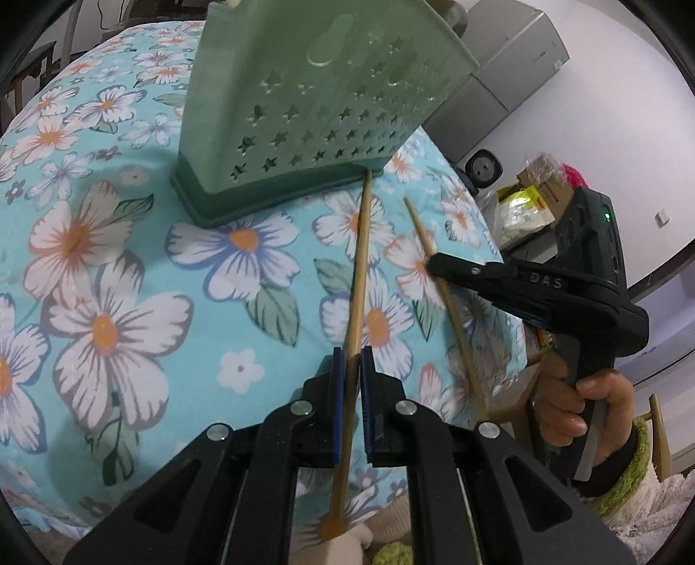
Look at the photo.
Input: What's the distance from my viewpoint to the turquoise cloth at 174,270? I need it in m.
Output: It's about 0.10 metres away.
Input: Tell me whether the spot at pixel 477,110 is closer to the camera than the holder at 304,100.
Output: no
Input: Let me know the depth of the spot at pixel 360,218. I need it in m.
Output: Its depth is about 0.18 metres.
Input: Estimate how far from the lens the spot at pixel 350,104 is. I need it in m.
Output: I'd estimate 0.11 metres.
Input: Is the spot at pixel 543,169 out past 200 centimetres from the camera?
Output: no
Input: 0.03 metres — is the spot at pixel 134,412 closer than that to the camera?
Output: no
